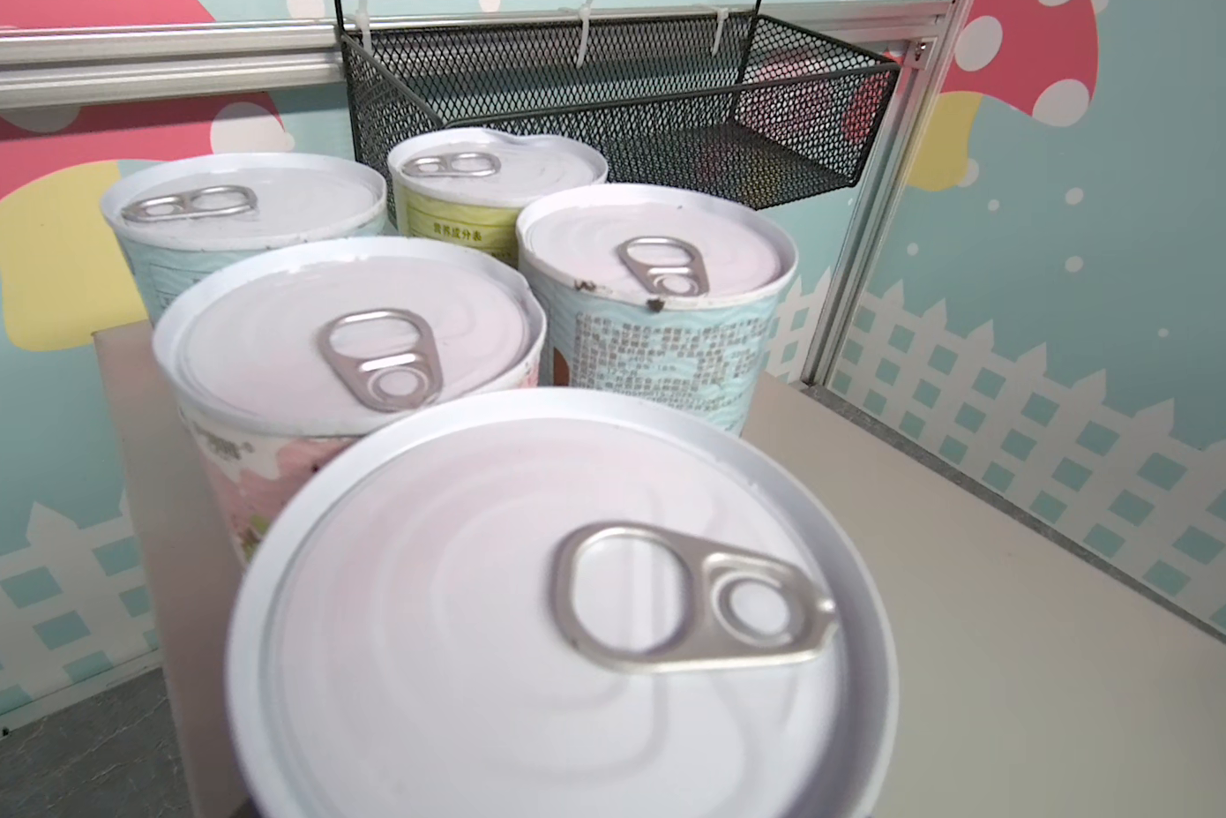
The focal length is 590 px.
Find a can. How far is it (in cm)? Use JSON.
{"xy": [564, 663], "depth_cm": 6.5}
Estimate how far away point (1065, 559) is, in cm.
16.1
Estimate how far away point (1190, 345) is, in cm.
57.4
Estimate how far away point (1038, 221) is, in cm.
64.7
